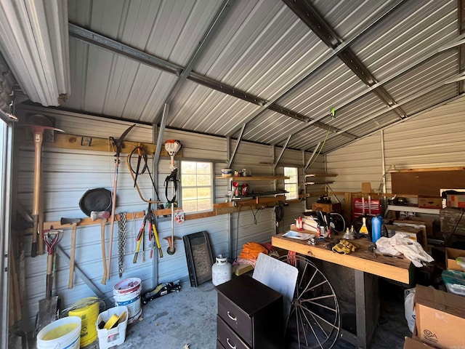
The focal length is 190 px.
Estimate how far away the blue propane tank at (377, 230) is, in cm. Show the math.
Opposite edges: (375, 215), (375, 243)
Real size ≈ 27.2 cm
Size in pixels = 243 - 215 = 28 px
Depth = focal length · real size / size in pixels = 190 · 27.2 / 28 = 184.6 cm
